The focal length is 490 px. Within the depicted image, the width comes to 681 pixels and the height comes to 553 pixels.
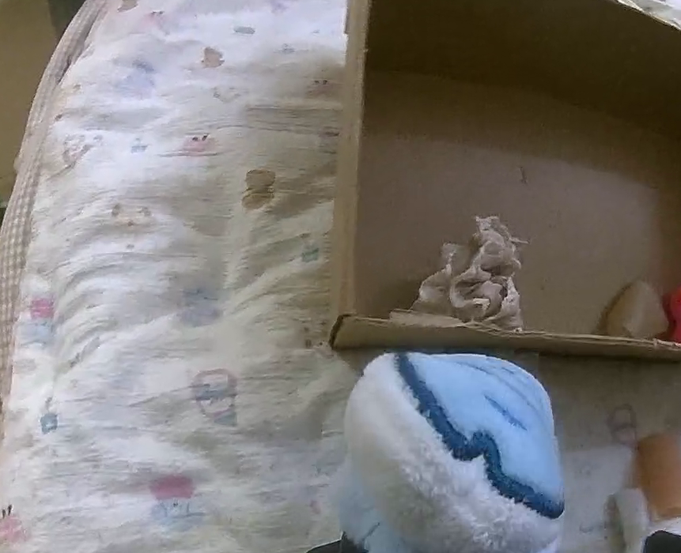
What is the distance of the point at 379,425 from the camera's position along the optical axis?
0.071 meters

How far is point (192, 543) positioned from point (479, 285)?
0.169 meters

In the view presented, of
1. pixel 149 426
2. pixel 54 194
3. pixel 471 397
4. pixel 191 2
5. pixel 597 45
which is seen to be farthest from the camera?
pixel 191 2

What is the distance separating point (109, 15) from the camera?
0.350 meters

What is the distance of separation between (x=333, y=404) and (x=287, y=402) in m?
0.021

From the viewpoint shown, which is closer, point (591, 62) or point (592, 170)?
point (591, 62)

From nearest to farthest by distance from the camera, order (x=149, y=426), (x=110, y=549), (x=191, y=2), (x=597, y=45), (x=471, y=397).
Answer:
(x=471, y=397) → (x=110, y=549) → (x=149, y=426) → (x=597, y=45) → (x=191, y=2)

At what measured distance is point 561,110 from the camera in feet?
0.973

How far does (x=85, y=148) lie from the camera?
283 millimetres

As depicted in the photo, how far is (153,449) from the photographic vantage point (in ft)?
0.652

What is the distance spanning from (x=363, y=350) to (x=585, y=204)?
17.3cm

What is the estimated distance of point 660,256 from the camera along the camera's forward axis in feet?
0.905

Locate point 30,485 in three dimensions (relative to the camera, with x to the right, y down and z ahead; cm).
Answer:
(-14.8, 8.5, 17.7)

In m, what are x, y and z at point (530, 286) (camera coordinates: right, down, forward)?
(0.106, 0.003, 0.260)

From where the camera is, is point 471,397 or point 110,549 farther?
point 110,549

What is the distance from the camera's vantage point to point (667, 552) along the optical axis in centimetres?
14.0

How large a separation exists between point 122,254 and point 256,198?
8.4cm

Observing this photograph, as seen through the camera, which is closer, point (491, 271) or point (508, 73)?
point (491, 271)

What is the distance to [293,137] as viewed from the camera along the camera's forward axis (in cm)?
31.8

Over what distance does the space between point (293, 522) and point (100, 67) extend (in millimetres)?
335

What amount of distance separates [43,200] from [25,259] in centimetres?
3.9

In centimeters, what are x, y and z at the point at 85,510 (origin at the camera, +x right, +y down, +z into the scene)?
(-11.7, 9.5, 17.7)

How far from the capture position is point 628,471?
0.207 metres
